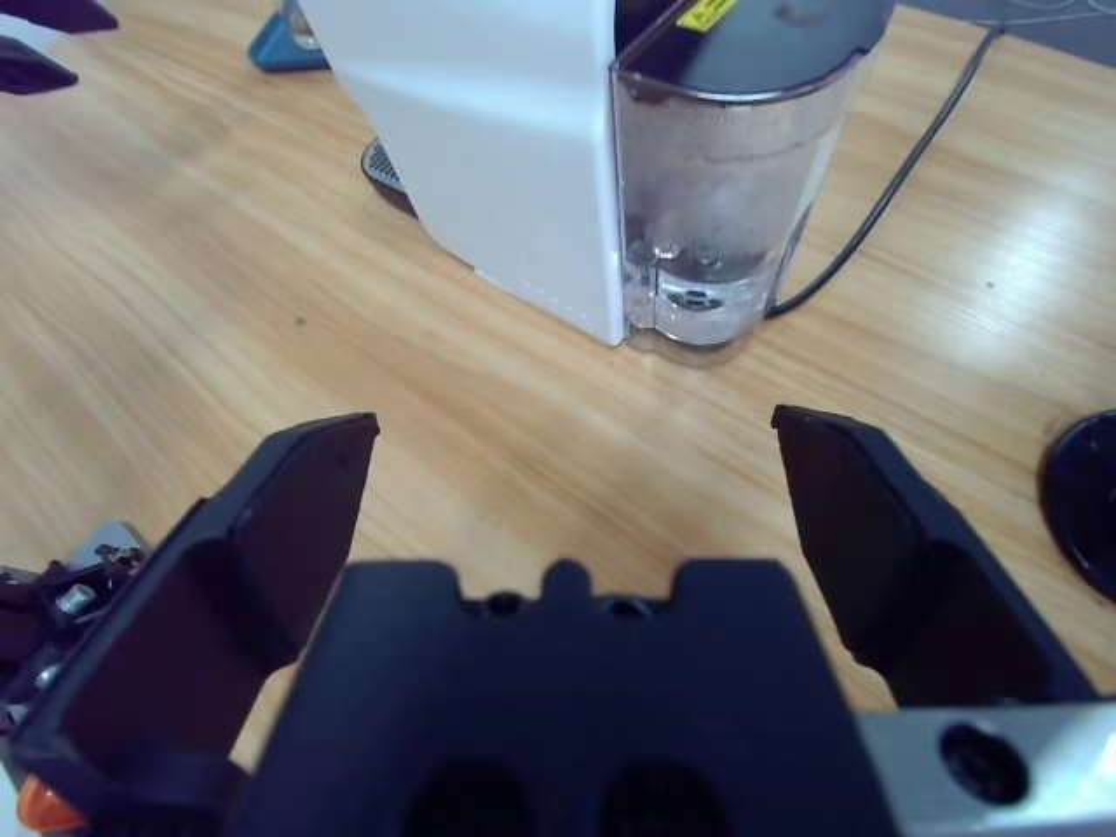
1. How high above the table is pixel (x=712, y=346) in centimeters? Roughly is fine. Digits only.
2
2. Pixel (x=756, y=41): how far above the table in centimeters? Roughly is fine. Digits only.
17
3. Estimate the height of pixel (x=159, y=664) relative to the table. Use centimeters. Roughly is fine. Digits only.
21
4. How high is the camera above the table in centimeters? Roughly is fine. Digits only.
28
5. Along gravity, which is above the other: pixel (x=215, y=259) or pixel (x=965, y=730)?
pixel (x=965, y=730)
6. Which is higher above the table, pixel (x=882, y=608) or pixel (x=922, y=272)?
pixel (x=882, y=608)
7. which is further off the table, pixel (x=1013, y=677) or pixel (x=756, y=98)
pixel (x=1013, y=677)
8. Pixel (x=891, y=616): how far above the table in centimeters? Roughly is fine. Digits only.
19
